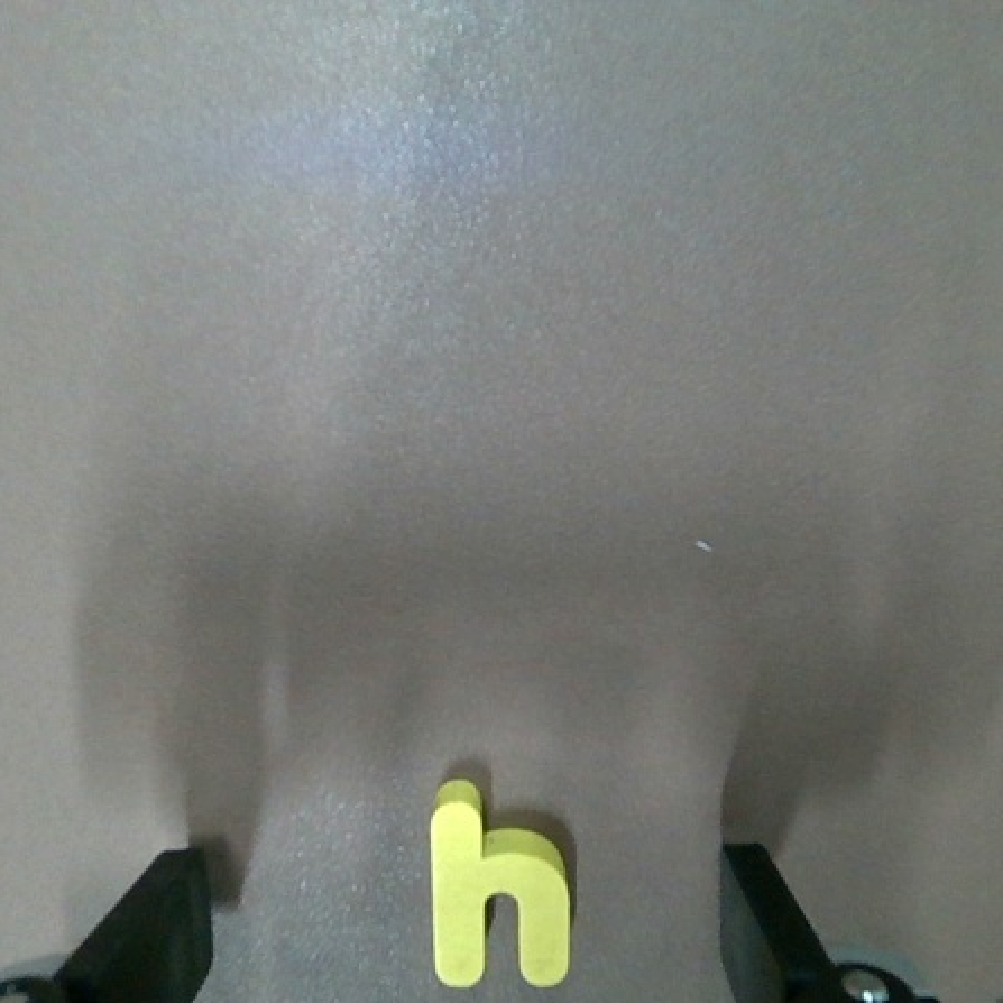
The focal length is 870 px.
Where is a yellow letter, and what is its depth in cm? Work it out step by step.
Position in the image: (481, 865)
Opposite edges: (434, 884), (566, 884)
Apparent size = 566 - 434 = 132 px
Actual size ≈ 2.2 cm
Depth = focal length × actual size / apparent size = 870 × 2.2 / 132 = 14.5 cm
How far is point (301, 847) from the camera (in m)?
0.15
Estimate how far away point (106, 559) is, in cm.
14.3
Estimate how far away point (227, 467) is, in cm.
14.1
